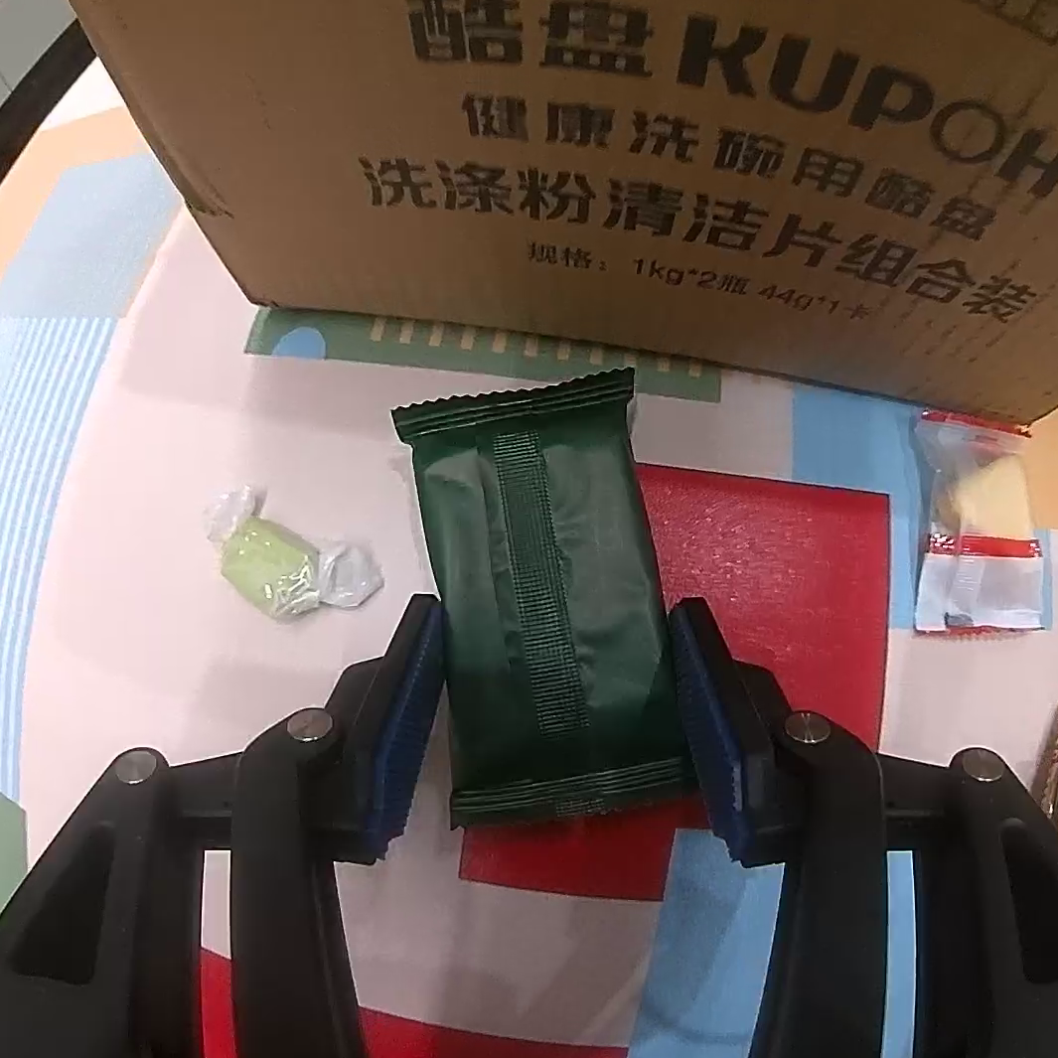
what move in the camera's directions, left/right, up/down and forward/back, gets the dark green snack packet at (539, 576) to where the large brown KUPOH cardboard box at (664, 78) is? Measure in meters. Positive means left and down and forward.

[-0.019, -0.077, -0.044]

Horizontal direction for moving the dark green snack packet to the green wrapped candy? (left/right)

left

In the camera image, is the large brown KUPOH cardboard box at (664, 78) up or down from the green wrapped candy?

up

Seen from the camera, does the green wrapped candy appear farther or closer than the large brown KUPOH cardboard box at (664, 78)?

farther

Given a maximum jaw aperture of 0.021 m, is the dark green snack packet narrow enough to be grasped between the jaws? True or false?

False.

